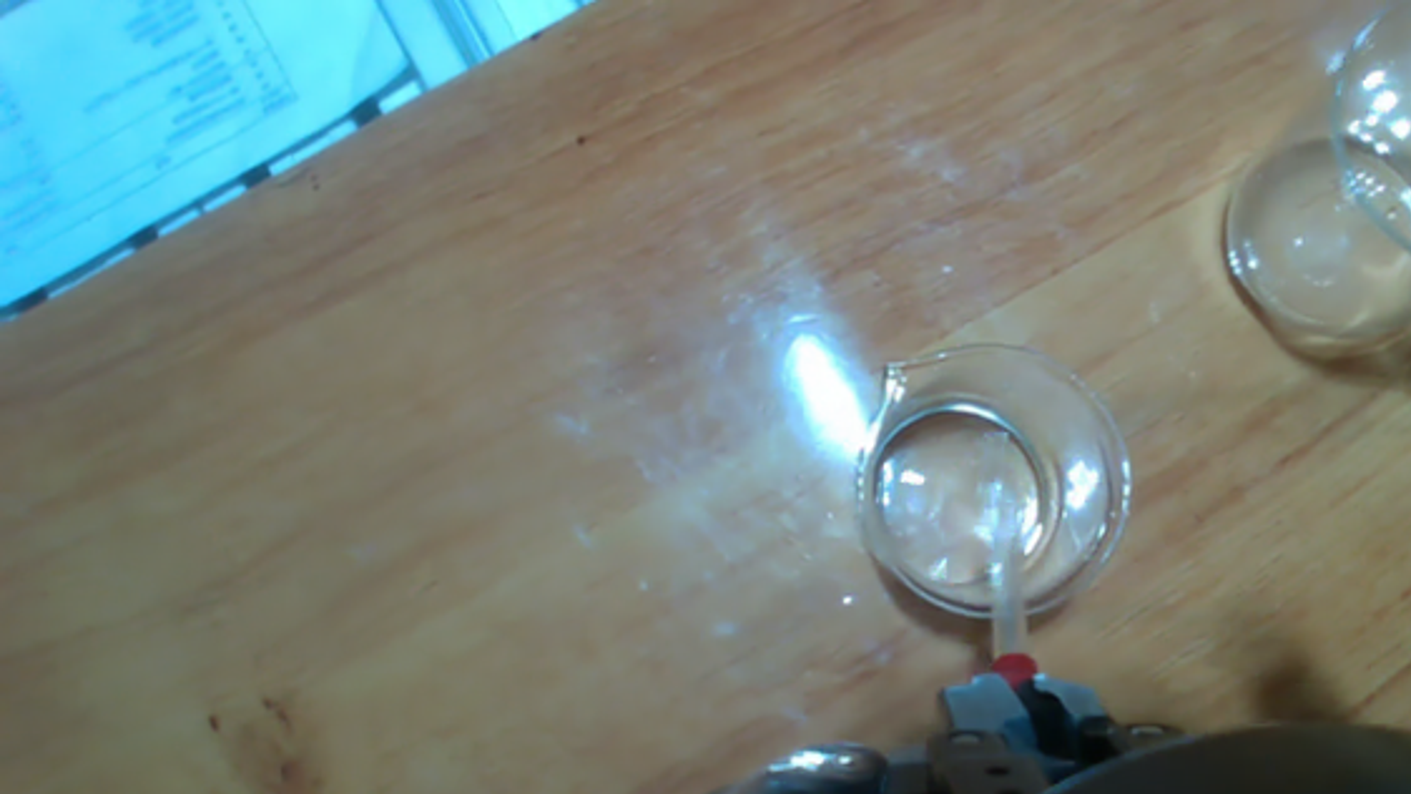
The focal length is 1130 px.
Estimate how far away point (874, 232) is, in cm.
39.5
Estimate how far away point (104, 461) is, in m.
0.393
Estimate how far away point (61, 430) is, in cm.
39.4
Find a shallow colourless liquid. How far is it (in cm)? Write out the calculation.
Location: (940, 468)
Edge pixels: (895, 546), (1017, 445)
Apparent span = √((1017 − 895)² + (546 − 445)²) = 158 px
Real span ≈ 5.3 cm
Distance from the camera = focal length × real span / apparent span = 1130 × 5.3 / 158 = 37.9 cm
